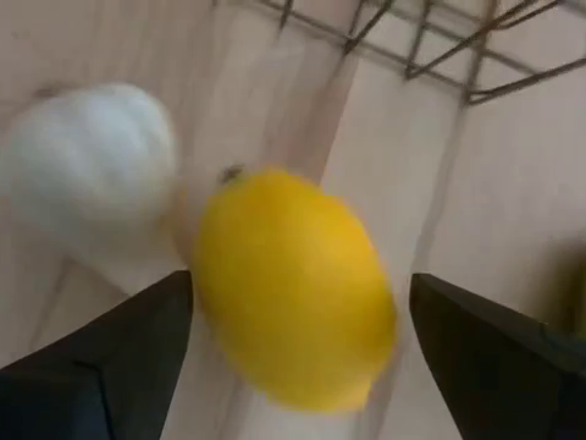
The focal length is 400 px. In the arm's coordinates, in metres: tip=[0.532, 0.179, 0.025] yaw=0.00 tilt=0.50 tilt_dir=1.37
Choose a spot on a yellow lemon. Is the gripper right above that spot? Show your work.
Yellow lemon: at (292, 307)
Where the gripper would land: (306, 289)
Error right in the image ~ -0.007 m
Error up in the image ~ -0.004 m
Image right, in the arm's axes = (cos(yaw), sin(yaw)) = (cos(0.00), sin(0.00)) = (1.000, 0.000)
Image up, in the arm's axes = (-sin(yaw), cos(yaw)) = (0.000, 1.000)
Move = error right * image right + error up * image up = -0.007 * (1.000, 0.000) + (-0.004) * (0.000, 1.000) = (-0.007, -0.004) m
New position = tip + move = (0.532, 0.179) + (-0.007, -0.004) = (0.525, 0.175) m
Length of the move = sqrt((-0.007)**2 + (-0.004)**2) = 0.008 m
Lined up (within 0.02 m)? 0.008 < 0.02, so yes
